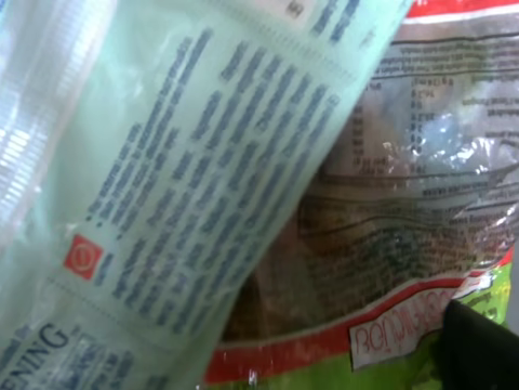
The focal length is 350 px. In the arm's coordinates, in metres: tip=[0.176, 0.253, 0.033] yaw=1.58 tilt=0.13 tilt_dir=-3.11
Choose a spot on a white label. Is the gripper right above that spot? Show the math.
White label: pixel (386, 337)
Where the gripper would land: (254, 314)
Error right in the picture ≈ 0.036 m
Error up in the picture ≈ -0.004 m
Picture right, in the arm's axes = (cos(yaw), sin(yaw)) = (cos(1.58), sin(1.58)) = (-0.009, 1.000)
Picture up, in the arm's axes = (-sin(yaw), cos(yaw)) = (-1.000, -0.009)
Move = error right × picture right + error up × picture up = 0.036 × (-0.009, 1.000) + (-0.004) × (-1.000, -0.009) = (0.004, 0.036) m
Goal = tip + move = (0.176, 0.253) + (0.004, 0.036) = (0.180, 0.289) m
Length of the move = √(0.004² + 0.036²) = 0.036 m
Lined up (within 0.02 m)? 0.036 ≥ 0.02, so no
